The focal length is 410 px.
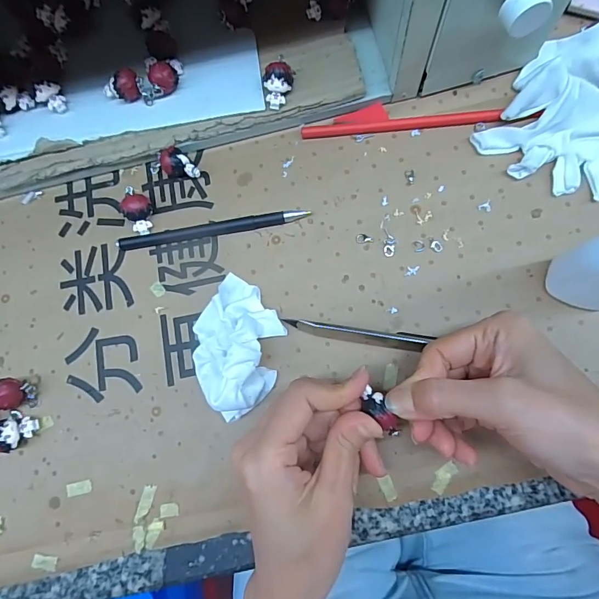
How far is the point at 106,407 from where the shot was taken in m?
0.276

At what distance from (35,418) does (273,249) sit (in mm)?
194

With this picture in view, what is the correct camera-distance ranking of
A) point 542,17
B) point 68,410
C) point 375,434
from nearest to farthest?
point 375,434 → point 542,17 → point 68,410

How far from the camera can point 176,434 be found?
0.879 ft

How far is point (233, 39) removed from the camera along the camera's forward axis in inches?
12.29

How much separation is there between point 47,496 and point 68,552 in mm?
37

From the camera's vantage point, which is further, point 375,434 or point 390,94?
point 390,94

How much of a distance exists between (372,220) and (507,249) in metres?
0.092

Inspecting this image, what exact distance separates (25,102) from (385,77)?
0.263 m

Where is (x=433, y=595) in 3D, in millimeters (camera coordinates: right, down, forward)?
(114, 253, 354)

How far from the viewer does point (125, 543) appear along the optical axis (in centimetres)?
25.8

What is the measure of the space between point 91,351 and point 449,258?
252mm

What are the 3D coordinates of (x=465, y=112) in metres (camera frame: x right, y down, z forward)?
(0.122, -0.138, 0.305)

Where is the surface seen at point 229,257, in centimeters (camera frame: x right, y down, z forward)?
(-4.9, -3.0, 29.3)

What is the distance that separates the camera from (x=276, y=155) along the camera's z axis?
0.309m

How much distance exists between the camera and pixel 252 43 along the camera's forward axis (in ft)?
1.022

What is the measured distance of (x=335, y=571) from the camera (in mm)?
208

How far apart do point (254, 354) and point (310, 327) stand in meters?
0.044

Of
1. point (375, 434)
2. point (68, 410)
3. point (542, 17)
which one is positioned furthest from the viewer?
point (68, 410)

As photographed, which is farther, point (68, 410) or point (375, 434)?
point (68, 410)

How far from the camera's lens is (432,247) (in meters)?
0.282

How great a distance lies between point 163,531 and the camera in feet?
0.846

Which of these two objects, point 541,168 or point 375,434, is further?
point 541,168
